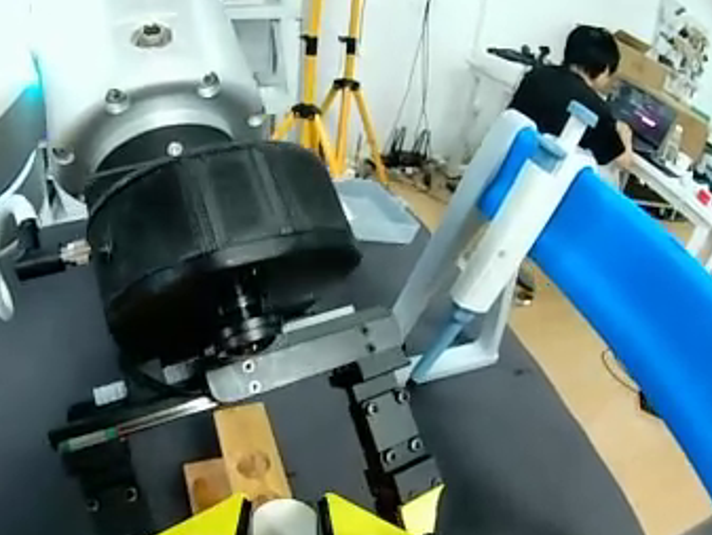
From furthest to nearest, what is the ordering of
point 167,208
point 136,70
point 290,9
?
point 290,9
point 136,70
point 167,208

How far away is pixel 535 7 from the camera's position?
2.44 metres

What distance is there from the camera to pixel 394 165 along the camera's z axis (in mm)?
2659

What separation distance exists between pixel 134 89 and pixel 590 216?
0.772 feet

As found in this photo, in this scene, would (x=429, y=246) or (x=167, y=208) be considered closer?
(x=167, y=208)

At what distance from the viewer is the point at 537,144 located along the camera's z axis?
226 mm

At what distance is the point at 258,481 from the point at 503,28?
117.71 inches

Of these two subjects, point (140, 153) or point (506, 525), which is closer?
point (140, 153)

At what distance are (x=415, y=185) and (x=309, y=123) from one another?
0.98 m

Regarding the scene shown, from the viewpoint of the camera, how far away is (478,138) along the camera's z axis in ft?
9.24

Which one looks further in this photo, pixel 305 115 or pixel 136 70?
pixel 305 115

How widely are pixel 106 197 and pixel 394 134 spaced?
8.921 ft

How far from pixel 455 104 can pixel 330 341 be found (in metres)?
2.85

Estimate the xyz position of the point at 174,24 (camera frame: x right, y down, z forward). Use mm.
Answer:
(-66, -99, 147)

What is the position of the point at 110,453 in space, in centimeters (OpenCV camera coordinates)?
(-8.2, 6.1, 12.4)

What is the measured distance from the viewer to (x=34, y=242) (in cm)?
14.1

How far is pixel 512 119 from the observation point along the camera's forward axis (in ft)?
0.92

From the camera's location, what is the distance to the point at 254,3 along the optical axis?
1464 millimetres

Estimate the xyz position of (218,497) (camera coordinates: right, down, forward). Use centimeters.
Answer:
(-10.1, 17.2, 29.2)

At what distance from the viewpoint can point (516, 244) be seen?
0.832 ft

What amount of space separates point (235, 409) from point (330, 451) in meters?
0.12

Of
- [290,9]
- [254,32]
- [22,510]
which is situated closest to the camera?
[22,510]

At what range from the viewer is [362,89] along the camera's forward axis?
2.41 meters
